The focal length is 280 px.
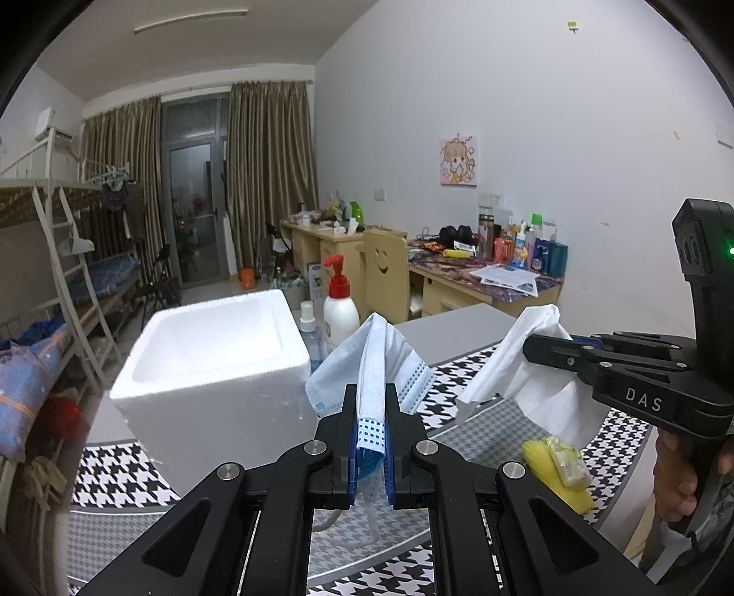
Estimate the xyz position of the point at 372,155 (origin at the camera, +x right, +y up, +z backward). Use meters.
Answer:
(0.031, 1.442, -2.189)

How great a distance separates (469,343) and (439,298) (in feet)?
1.76

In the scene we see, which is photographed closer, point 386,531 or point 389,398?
point 389,398

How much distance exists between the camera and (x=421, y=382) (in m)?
0.15

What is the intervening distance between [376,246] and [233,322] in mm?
1057

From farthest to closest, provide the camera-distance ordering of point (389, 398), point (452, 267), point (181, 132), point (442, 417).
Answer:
point (181, 132) > point (452, 267) > point (442, 417) > point (389, 398)

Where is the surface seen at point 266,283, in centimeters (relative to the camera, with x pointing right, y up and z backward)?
(-124.8, 43.3, -325.9)

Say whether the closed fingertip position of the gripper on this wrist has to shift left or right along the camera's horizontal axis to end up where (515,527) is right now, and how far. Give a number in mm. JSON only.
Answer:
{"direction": "right", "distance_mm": 36}

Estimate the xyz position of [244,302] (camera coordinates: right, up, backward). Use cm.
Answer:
(-15.2, 2.1, -32.1)

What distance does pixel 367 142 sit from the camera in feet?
7.24

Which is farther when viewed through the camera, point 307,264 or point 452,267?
point 307,264

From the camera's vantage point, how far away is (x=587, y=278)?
94.6 cm

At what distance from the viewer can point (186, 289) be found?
326.5 cm

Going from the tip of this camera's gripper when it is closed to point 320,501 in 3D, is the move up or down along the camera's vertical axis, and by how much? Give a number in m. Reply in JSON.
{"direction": "down", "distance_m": 0.017}

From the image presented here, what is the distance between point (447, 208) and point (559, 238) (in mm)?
774

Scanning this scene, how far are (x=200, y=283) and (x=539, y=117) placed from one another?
4.00 m

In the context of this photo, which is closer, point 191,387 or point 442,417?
point 191,387

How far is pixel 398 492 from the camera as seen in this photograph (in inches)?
2.62

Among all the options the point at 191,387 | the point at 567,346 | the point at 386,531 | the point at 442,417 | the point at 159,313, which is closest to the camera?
the point at 567,346

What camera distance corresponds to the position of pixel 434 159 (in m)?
1.59

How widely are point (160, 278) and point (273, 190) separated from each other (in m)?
1.80

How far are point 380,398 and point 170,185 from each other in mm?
4052

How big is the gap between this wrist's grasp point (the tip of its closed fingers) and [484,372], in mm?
96

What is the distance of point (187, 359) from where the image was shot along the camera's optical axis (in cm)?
30.0

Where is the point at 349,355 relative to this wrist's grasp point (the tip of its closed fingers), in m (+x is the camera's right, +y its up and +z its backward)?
(-0.010, 0.015, -0.023)

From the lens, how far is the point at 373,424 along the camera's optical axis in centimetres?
9.8

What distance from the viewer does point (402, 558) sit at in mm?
187
